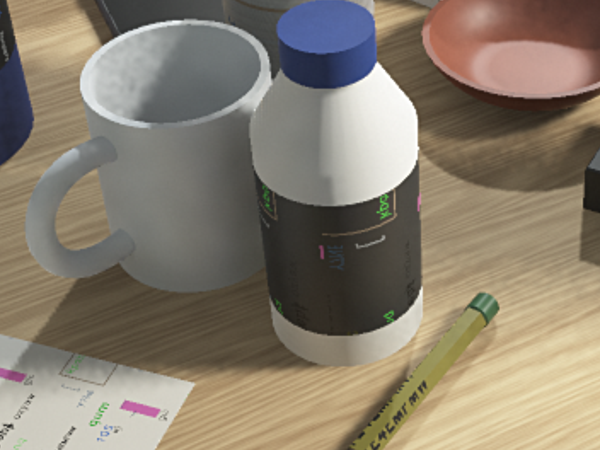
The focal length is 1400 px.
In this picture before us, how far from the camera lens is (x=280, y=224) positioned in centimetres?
45.0

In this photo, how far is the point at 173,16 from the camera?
643 millimetres

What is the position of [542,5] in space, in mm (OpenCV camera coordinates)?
(109, -99, 621)

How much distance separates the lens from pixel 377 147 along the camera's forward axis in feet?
1.41

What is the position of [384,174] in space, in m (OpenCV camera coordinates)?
(0.026, -0.016, 0.433)

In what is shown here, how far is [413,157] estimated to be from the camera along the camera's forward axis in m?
0.44

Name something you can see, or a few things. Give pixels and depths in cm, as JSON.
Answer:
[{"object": "bottle", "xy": [338, 191], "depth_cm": 43.2}]

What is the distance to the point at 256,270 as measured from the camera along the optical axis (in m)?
0.52

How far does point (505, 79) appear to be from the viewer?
0.59 m

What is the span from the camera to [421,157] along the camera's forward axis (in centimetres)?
56.5

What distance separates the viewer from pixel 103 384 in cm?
48.7
